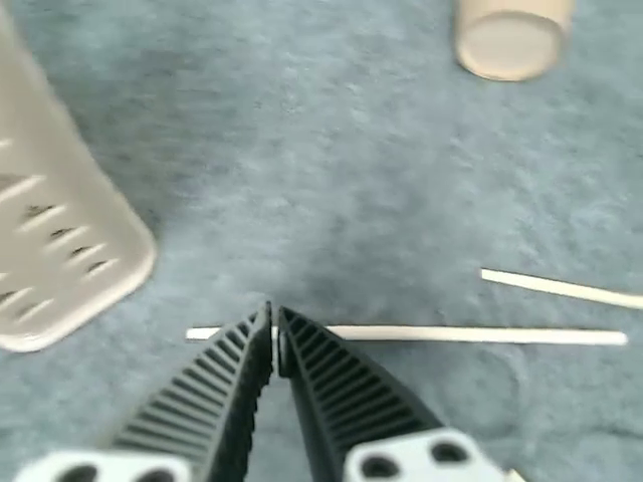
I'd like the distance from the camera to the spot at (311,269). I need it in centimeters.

17.9 centimeters

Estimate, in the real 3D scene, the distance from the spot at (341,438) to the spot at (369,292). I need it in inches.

4.0 inches

